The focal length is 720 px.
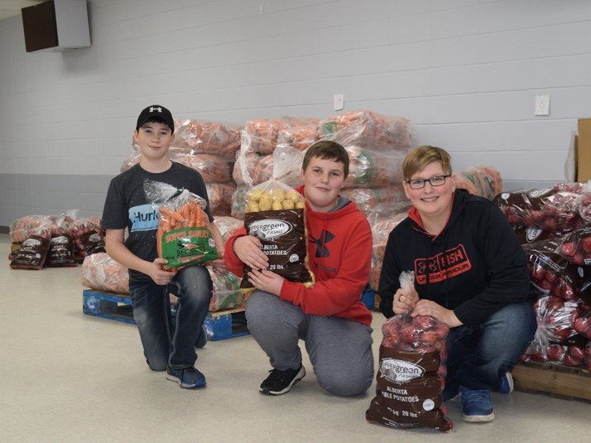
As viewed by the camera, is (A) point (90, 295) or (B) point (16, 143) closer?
(A) point (90, 295)

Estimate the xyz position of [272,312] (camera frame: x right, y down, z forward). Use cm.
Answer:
(-9, 36, 285)

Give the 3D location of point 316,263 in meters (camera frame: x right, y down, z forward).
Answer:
(0.08, 0.17, 2.92)

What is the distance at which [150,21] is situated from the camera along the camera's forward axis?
25.3 ft

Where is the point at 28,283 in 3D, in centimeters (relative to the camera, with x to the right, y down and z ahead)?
(-224, 52, 606)

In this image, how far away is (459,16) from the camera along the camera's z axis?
5259 mm

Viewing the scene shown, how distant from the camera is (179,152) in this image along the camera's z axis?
18.5 feet

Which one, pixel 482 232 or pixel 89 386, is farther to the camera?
pixel 89 386

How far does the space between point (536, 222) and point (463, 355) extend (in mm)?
779

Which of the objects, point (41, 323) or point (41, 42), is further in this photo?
point (41, 42)

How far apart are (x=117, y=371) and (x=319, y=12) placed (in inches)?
153

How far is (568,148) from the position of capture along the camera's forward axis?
4.83 metres

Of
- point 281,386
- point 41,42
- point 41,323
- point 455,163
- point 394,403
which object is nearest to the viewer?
point 394,403

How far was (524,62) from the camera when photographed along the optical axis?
495 centimetres

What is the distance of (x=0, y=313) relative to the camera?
470 centimetres

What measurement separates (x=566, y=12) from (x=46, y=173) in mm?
7172

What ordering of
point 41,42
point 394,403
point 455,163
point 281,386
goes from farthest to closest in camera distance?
point 41,42 > point 455,163 > point 281,386 > point 394,403

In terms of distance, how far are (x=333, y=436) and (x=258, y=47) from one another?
15.9 ft

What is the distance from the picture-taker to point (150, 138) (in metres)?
3.15

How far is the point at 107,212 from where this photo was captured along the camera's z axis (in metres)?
3.18

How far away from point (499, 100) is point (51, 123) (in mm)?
6419

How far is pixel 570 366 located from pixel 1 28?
960 centimetres

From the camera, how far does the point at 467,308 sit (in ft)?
8.21
